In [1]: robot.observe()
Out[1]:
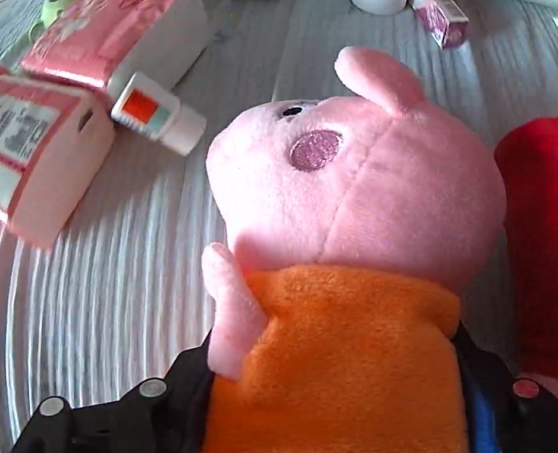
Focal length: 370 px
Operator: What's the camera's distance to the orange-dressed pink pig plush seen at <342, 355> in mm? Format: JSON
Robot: {"estimate_mm": 78}
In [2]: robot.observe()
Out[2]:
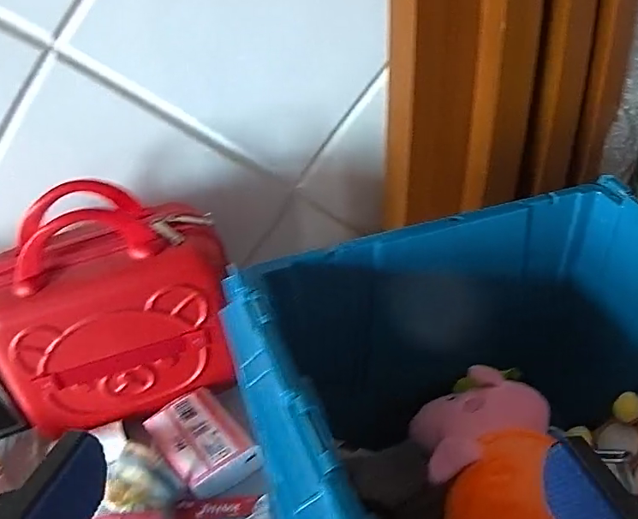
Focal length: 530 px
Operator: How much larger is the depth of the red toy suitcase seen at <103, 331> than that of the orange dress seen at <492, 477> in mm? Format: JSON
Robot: {"estimate_mm": 200}
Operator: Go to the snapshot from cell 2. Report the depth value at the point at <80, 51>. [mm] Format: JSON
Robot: {"estimate_mm": 549}
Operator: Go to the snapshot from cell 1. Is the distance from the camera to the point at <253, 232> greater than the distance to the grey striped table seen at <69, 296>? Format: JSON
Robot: {"estimate": false}
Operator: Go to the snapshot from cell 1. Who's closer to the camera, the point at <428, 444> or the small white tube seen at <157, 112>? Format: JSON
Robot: {"estimate": "point at <428, 444>"}
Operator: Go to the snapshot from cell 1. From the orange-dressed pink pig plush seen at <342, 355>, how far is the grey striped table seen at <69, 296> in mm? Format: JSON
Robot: {"estimate_mm": 175}
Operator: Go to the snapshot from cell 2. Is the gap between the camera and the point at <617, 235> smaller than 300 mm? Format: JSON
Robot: {"estimate": false}
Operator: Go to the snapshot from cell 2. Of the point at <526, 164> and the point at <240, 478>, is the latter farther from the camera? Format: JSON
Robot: {"estimate": false}
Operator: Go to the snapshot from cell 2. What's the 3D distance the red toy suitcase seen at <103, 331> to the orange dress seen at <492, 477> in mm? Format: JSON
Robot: {"estimate_mm": 411}
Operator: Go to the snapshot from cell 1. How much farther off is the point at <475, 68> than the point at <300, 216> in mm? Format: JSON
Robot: {"estimate_mm": 106}
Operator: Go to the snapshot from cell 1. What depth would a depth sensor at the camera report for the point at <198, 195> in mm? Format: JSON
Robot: {"estimate_mm": 198}
